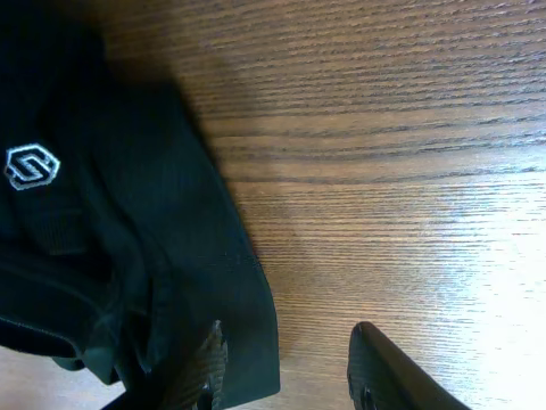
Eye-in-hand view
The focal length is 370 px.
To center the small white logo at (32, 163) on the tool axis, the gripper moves 0.090 metres to the left and 0.030 metres up.
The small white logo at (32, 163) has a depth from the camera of 0.130 metres.
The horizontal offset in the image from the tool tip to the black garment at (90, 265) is 0.082 metres to the left.
